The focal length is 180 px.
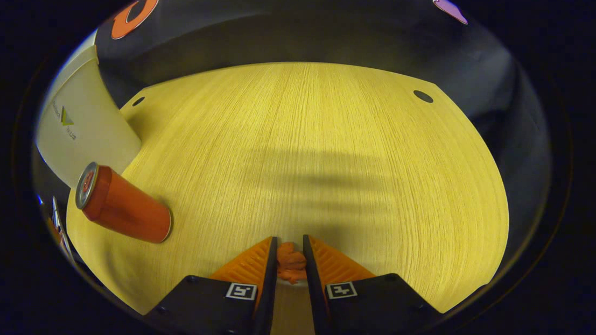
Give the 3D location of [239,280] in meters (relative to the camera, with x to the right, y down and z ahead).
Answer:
(-0.031, 0.071, 0.071)

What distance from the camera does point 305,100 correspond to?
27.5 centimetres

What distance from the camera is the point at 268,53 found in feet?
1.201

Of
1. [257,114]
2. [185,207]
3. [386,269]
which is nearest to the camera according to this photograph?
[386,269]

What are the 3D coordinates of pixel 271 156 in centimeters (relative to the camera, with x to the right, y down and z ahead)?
(-3.2, -1.5, 20.6)

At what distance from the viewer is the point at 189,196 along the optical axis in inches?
6.85

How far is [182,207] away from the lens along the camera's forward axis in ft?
0.541

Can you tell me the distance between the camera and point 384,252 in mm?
136

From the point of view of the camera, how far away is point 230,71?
0.379m

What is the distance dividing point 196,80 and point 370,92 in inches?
17.76

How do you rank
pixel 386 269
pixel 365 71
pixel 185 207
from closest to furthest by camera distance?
pixel 386 269 → pixel 185 207 → pixel 365 71

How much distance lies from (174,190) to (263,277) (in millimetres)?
175

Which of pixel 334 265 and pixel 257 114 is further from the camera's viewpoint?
pixel 257 114

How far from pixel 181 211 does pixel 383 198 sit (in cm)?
23.1

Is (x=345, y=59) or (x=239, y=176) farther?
(x=345, y=59)

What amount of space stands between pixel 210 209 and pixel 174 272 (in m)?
0.102

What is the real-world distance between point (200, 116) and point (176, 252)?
0.823 feet

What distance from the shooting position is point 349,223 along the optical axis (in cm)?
15.7

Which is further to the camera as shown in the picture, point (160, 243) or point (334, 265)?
point (160, 243)

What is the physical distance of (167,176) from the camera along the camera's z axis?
0.189m

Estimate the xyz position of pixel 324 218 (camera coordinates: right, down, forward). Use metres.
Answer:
(0.026, 0.057, 0.162)

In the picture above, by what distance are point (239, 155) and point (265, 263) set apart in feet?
0.504

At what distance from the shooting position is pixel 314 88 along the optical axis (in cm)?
29.9
